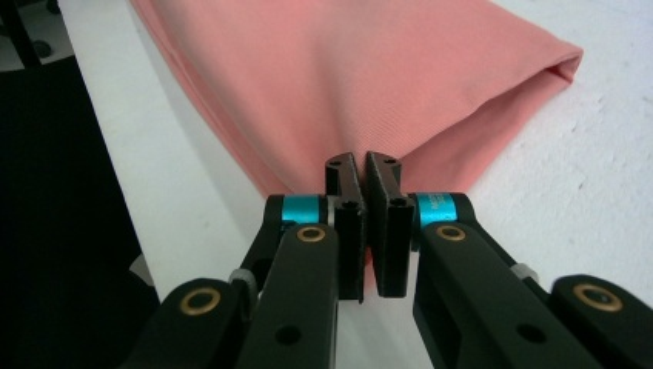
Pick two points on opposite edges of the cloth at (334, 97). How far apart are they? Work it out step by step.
Real span ≈ 19.4 cm
Endpoints: (190, 97), (549, 97)
Apparent span = 549 - 190 = 359 px
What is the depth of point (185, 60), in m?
0.206
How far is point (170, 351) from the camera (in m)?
0.047
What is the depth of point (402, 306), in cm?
12.1
